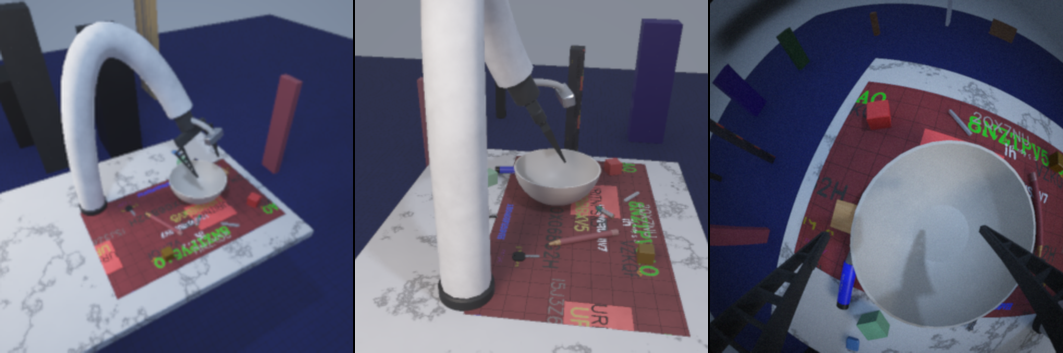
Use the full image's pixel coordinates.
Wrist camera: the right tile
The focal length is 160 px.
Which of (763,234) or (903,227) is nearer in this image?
(903,227)

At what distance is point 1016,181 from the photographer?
0.398 feet

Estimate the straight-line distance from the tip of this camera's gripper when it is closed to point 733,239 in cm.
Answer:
135.8

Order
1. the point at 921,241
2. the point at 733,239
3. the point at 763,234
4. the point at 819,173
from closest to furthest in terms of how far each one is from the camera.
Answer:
the point at 921,241
the point at 819,173
the point at 733,239
the point at 763,234

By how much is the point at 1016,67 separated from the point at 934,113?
2.38m

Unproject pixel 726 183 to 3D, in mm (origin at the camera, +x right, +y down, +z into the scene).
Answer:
(-2200, 95, 1328)

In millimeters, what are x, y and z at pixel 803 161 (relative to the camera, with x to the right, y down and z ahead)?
(-697, -126, 1181)

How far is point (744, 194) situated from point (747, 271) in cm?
88.0

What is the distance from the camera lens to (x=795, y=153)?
3.986 feet

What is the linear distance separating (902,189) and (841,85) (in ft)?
5.19

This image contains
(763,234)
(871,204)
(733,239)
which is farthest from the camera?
(763,234)

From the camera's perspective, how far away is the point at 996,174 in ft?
0.46

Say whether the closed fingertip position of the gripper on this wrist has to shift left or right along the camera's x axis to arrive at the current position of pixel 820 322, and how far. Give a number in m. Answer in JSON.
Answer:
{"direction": "left", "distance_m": 0.129}

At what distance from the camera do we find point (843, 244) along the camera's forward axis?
0.20 meters

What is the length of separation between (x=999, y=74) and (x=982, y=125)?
1854 mm

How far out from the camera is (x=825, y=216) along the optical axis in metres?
0.21

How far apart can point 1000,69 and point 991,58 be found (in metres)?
0.22

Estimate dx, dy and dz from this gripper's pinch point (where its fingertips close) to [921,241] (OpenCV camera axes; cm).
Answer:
(3.0, 4.0, 8.1)

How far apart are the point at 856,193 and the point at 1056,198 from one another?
355mm

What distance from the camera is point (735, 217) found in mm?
1173

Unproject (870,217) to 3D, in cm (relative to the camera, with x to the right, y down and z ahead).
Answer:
(-1.6, 4.1, 15.2)

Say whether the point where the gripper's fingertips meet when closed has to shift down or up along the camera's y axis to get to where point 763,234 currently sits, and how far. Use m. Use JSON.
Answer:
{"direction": "down", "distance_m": 0.469}

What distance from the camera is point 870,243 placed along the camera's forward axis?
0.15 meters

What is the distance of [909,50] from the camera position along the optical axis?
140.3 centimetres

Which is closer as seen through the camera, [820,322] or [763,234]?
[820,322]

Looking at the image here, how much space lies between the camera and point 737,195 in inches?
48.81
